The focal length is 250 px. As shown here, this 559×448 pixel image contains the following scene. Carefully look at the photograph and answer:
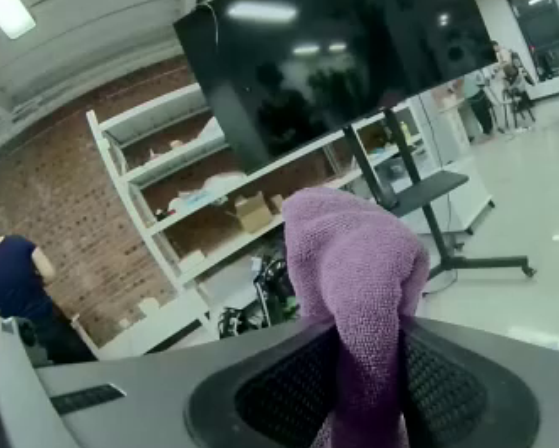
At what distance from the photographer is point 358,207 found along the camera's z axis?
120mm

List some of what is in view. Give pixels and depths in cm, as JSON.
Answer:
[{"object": "purple cloth", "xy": [352, 281], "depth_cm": 9.7}]

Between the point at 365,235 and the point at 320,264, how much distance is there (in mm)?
26

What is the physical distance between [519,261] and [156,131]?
10.064 ft

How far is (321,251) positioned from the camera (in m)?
0.116

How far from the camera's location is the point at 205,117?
2625 mm

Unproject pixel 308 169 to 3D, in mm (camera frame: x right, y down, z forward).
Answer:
(323, -638, 3017)

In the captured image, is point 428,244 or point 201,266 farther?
point 201,266

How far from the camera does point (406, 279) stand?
0.093 meters

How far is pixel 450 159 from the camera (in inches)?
116.23

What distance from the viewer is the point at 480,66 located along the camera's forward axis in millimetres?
756

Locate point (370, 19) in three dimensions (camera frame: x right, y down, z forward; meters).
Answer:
(0.309, -0.824, 0.793)

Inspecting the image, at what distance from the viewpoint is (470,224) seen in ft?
4.653

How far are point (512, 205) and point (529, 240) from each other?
0.524m

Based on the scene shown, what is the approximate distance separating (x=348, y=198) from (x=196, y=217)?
8.943 feet

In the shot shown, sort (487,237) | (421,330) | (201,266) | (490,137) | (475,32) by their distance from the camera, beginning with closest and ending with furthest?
(421,330) → (475,32) → (487,237) → (201,266) → (490,137)

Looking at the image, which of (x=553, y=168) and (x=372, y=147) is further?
(x=372, y=147)

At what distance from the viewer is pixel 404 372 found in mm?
91
